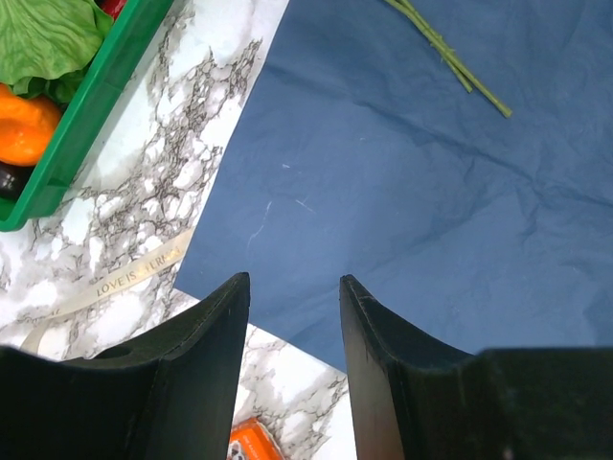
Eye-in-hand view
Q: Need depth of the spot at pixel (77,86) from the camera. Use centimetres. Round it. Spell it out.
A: Thirty-nine centimetres
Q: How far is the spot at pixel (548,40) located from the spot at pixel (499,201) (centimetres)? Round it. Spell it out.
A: Seventeen centimetres
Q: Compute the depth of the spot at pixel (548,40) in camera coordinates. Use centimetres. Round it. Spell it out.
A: Thirty-seven centimetres
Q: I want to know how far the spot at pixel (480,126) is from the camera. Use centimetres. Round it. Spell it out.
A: Thirty-eight centimetres
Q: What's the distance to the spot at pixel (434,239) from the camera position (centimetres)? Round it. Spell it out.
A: Thirty-nine centimetres
